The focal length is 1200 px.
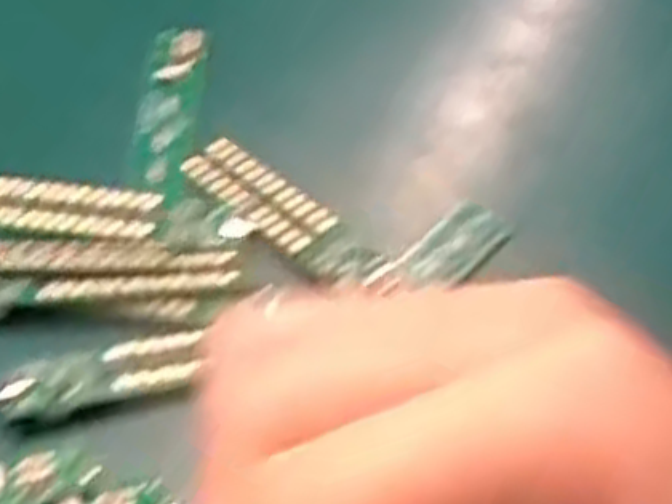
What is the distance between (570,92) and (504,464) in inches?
12.63

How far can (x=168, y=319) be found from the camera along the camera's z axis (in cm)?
33.3

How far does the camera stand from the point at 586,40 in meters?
0.453

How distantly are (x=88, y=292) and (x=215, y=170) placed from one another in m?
0.064

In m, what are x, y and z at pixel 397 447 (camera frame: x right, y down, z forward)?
(0.007, 0.022, 0.139)

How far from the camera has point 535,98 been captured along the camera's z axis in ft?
1.405

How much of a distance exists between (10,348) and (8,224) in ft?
0.141

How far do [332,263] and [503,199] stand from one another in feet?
0.336

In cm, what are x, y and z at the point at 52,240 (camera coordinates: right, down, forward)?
(-8.3, -0.3, 34.7)

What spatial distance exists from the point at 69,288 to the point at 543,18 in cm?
21.5

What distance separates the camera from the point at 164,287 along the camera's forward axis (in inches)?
13.09

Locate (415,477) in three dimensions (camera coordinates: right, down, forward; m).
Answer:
(0.009, 0.025, 0.137)

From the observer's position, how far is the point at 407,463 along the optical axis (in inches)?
5.43

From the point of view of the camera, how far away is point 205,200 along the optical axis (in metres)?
0.364

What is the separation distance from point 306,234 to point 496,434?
222mm

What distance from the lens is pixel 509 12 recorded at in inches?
17.52

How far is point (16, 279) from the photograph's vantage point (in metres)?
0.330

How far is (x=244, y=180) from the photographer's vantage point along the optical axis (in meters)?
0.372
